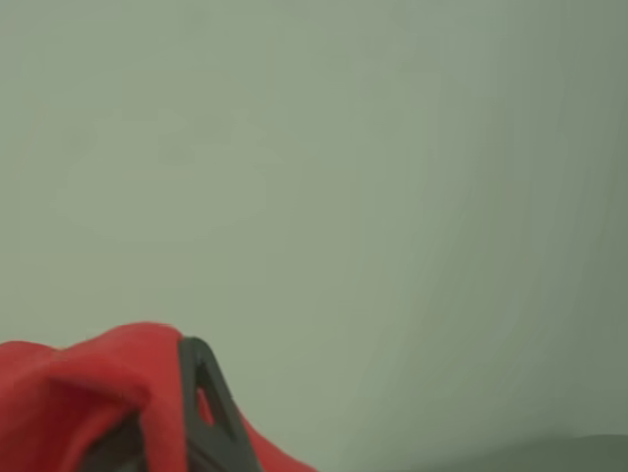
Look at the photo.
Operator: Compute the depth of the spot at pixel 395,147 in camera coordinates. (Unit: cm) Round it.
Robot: 46
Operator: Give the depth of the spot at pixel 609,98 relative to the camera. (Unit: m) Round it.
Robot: 0.53
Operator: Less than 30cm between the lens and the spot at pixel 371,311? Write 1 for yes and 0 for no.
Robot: 0
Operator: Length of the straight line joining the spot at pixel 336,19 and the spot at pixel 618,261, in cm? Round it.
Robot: 38
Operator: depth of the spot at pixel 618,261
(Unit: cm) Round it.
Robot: 61
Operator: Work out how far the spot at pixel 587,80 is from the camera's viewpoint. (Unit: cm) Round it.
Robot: 51
